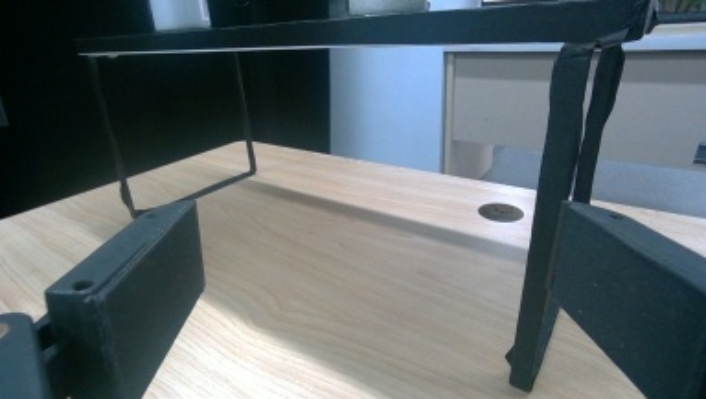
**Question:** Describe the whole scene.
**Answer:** A black stand with thin legs stands on a light wood-grain desktop, with the lower parts of some pale objects visible on top of it. Two dark gripper fingers reach in from the left and right edges. Behind the desk are a dark area on the left and pale panels on the right.

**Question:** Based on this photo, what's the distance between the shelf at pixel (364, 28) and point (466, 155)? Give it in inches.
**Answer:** 67.7 inches

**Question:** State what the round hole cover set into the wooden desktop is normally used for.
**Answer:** Passing cables through the desk

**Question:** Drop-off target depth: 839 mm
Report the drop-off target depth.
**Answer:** 839 mm

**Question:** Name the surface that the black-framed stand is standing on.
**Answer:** A light wooden desktop

